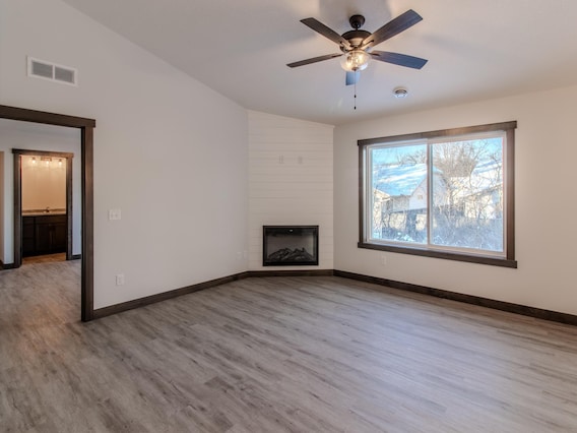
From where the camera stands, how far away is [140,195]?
4.10 metres

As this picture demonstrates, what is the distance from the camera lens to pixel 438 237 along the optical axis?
4.61m

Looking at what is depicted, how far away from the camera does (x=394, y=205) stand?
16.8 feet

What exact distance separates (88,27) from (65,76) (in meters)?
0.64

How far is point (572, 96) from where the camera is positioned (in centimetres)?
347

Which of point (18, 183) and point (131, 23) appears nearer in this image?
point (131, 23)

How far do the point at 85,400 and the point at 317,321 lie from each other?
87.1 inches

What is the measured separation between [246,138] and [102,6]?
2.62 metres

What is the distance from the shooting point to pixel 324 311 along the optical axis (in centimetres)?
394

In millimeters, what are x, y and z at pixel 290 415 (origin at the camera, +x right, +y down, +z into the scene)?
(12, 1285, 2078)

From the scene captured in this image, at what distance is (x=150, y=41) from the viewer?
12.5 feet

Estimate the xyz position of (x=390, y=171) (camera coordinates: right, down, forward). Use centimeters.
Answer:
(164, -72, 513)

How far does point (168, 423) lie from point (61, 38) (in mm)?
3815

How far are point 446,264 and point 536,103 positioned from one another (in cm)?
223

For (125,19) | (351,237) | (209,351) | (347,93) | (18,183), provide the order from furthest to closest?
(18,183) → (351,237) → (347,93) → (125,19) → (209,351)

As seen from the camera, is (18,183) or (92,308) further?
(18,183)

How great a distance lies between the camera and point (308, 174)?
5637 millimetres

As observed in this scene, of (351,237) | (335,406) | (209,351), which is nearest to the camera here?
(335,406)

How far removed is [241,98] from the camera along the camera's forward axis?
5015 millimetres

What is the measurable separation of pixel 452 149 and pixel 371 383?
11.2 ft

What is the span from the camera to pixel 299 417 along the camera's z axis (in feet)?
6.75

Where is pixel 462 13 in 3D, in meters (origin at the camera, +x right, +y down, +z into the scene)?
(1.38, -1.60, 2.52)
